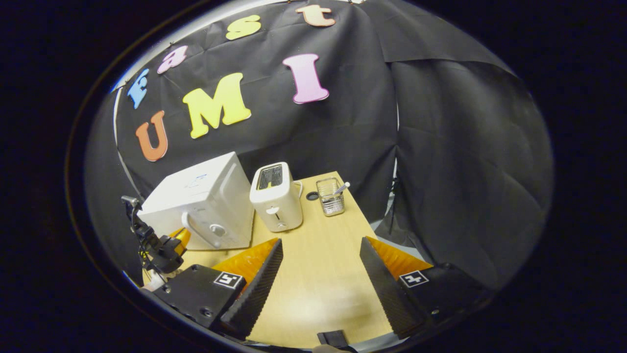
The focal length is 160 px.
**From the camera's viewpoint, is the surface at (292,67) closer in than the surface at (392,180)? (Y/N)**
Y

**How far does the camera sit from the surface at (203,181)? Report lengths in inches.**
14.0 inches

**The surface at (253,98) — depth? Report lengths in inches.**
23.7 inches

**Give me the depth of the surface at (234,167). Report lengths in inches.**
19.5 inches

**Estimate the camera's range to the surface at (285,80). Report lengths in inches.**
22.6 inches

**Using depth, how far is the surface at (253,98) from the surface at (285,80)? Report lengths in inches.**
7.0 inches

